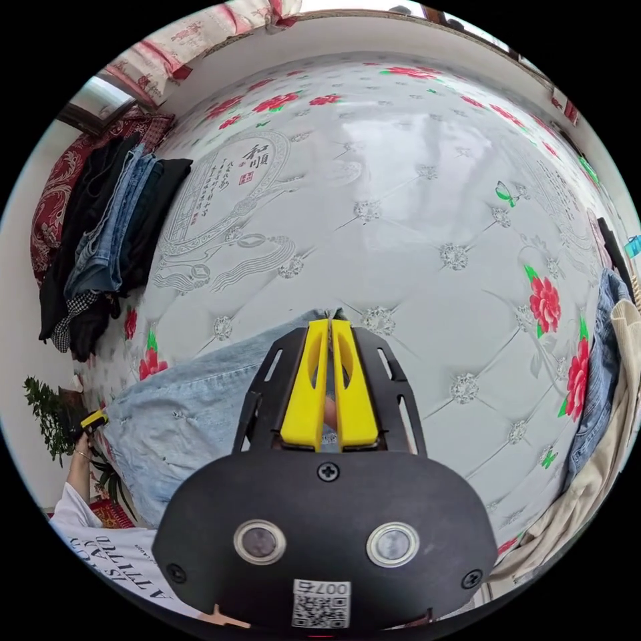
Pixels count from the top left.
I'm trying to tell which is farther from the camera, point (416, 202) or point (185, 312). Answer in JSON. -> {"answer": "point (185, 312)"}
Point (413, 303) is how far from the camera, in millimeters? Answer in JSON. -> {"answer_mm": 166}
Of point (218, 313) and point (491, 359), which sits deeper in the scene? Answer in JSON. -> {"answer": "point (218, 313)"}
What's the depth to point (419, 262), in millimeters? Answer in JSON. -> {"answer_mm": 167}
